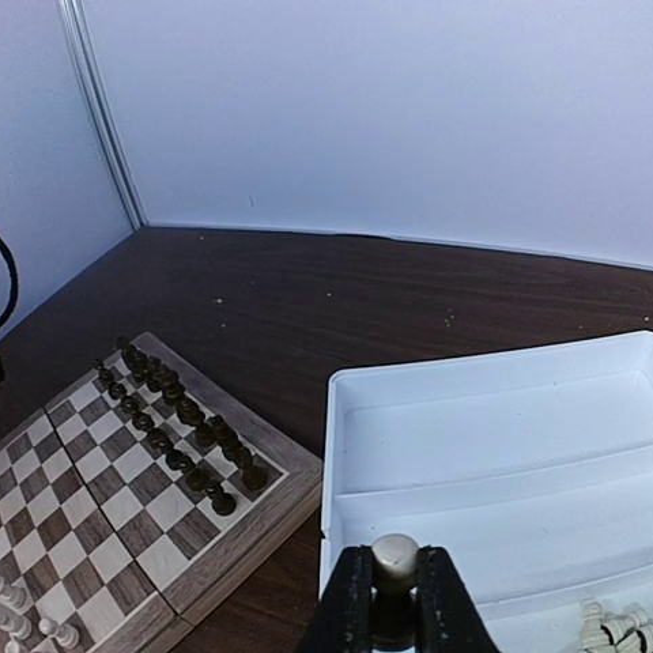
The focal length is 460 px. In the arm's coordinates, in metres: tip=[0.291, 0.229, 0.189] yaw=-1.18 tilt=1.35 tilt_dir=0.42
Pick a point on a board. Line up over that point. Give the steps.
Board: at (78, 513)
Going straight down, the gripper lands at: (393, 570)
Offset right in the picture ≈ -0.259 m
Offset up in the picture ≈ 0.096 m
Picture right, in the arm's axes = (cos(yaw), sin(yaw)) = (cos(-1.18), sin(-1.18)) = (0.381, -0.925)
Picture up, in the arm's axes = (-sin(yaw), cos(yaw)) = (0.925, 0.381)
Move = offset right × picture right + offset up × picture up = -0.259 × (0.381, -0.925) + 0.096 × (0.925, 0.381) = (-0.010, 0.276) m
Goal = tip + move = (0.291, 0.229) + (-0.010, 0.276) = (0.281, 0.505) m
Length of the move = √((-0.010)² + 0.276²) = 0.276 m
Lined up before the move (within 0.02 m)? 0.276 ≥ 0.02, so no
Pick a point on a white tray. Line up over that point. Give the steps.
White tray: at (572, 470)
Going straight down, the gripper lands at: (393, 570)
Offset right in the picture ≈ 0.098 m
Offset up in the picture ≈ 0.123 m
Picture right, in the arm's axes = (cos(yaw), sin(yaw)) = (cos(-1.18), sin(-1.18)) = (0.381, -0.925)
Picture up, in the arm's axes = (-sin(yaw), cos(yaw)) = (0.925, 0.381)
Move = offset right × picture right + offset up × picture up = 0.098 × (0.381, -0.925) + 0.123 × (0.925, 0.381) = (0.151, -0.044) m
Goal = tip + move = (0.291, 0.229) + (0.151, -0.044) = (0.442, 0.185) m
Length of the move = √(0.151² + (-0.044)²) = 0.157 m
Lined up before the move (within 0.02 m)? 0.157 ≥ 0.02, so no
